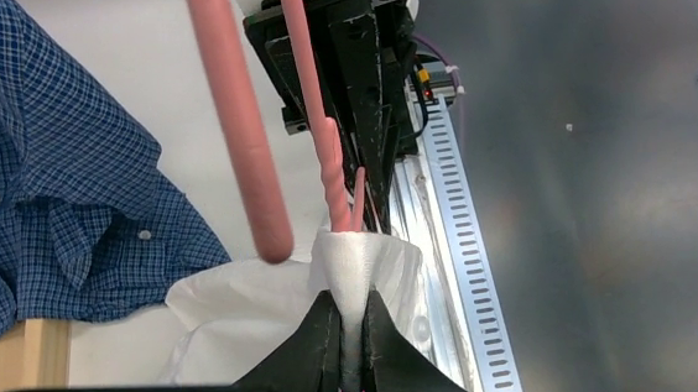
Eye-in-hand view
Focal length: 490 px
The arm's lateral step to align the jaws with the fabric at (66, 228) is 11.0 inches to the left.
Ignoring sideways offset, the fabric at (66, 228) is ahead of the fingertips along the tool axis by 9.0 inches.
